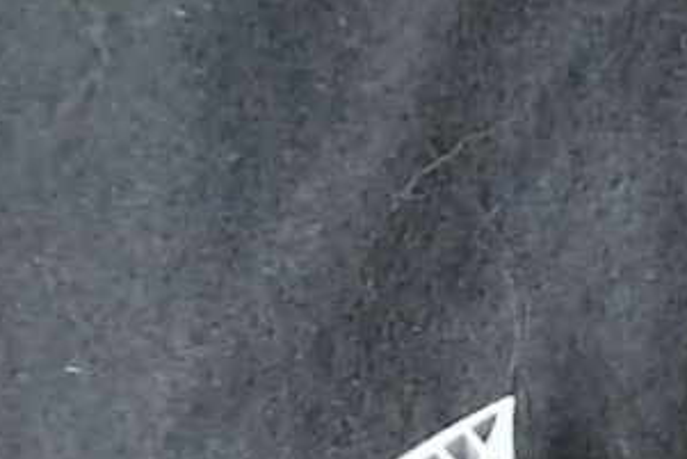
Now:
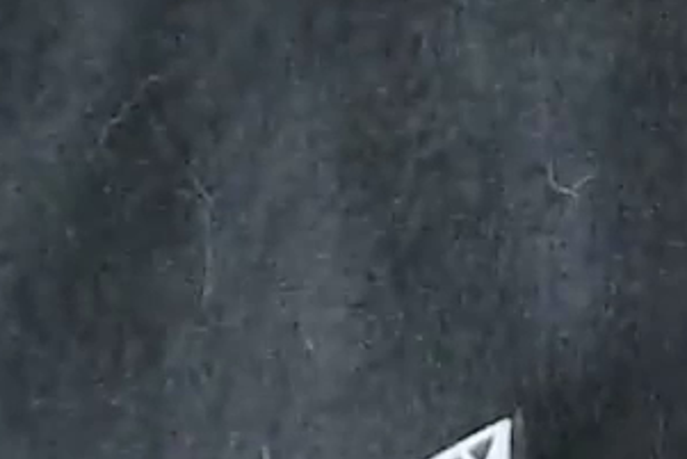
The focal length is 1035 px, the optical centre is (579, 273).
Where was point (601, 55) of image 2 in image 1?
out of view
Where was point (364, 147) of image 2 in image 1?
[683, 218]
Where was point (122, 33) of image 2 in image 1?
[430, 65]
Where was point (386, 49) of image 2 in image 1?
out of view
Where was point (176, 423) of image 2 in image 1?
out of view
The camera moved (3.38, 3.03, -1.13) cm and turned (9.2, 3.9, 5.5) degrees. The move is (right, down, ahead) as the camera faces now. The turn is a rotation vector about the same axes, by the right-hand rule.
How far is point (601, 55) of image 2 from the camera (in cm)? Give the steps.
Match in image 1: out of view, so can't triangulate
Depth by eye: about 14.2 cm
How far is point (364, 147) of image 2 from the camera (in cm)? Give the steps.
Match in image 1: (683, 218)
Lens distortion: small
With the camera's turn undone = (683, 218) rotated by (-9.2, -3.9, -5.5) degrees = (615, 378)
Shift in x = 615 - 364 = 251 px
Pixels from centre = 615 - 579 = 36 px
Depth = (focal length * move right - pixels from centre * move ahead) / shift = (1035 * 3.38 - 36 * (-1.13)) / 251 = (3498.3 - (-40.68)) / 251 = 3538.98 / 251 = 14.1 cm
